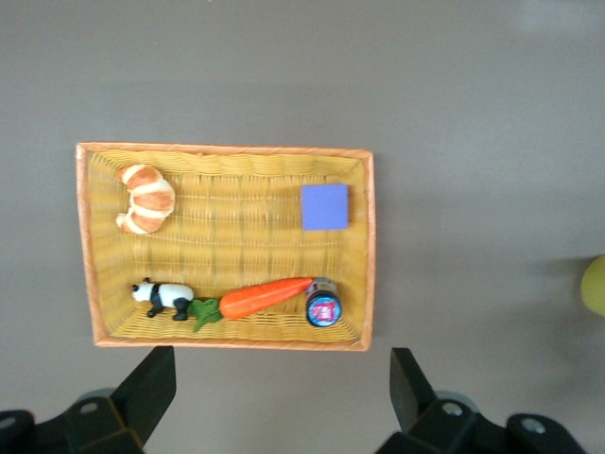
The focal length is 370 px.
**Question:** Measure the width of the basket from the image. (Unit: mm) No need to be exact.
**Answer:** 278

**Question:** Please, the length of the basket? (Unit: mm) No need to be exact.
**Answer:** 397

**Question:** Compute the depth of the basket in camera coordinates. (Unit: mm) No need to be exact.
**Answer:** 558

